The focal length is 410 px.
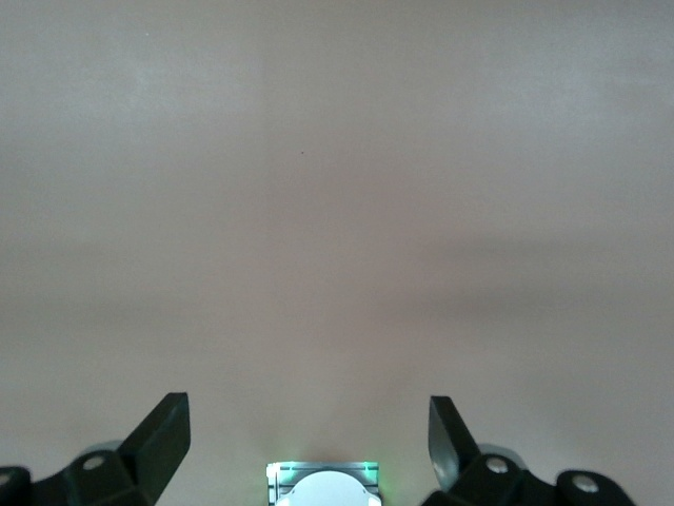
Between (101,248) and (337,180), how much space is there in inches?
14.43

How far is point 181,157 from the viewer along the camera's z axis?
1.883ft

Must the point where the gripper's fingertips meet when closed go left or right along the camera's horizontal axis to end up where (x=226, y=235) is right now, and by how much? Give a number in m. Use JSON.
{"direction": "left", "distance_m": 0.156}

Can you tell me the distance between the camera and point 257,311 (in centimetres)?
63.6

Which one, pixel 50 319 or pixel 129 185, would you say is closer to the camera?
pixel 129 185

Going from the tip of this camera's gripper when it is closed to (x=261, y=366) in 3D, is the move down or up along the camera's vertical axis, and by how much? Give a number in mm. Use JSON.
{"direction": "down", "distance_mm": 122}

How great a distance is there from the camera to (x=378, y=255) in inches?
24.24

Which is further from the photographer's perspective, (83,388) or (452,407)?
(83,388)

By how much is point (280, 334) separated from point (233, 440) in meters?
0.218

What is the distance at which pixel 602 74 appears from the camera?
554mm

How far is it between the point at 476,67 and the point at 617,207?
0.298 meters

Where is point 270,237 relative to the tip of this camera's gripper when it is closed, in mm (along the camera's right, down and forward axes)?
(-92, -85, 443)

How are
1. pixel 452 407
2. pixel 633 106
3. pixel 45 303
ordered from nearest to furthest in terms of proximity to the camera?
pixel 452 407 < pixel 633 106 < pixel 45 303

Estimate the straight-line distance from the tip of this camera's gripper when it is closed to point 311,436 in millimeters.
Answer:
593

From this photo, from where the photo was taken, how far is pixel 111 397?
672 mm

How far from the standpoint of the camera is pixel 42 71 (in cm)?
54.1

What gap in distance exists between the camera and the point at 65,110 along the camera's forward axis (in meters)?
0.554

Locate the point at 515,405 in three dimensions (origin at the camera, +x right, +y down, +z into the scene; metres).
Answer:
(0.299, 0.256, 0.688)

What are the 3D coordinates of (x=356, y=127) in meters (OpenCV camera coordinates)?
(0.023, -0.177, 0.567)

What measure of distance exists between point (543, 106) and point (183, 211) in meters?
0.533

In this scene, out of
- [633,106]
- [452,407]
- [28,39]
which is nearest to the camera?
[452,407]

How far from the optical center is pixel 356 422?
2.271 feet

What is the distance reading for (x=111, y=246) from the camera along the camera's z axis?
1.986ft

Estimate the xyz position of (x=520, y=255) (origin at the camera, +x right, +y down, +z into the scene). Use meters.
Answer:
(0.276, 0.002, 0.620)

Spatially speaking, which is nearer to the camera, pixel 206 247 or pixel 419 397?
pixel 206 247

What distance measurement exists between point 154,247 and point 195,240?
2.48 inches

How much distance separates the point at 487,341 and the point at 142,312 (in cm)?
54.8
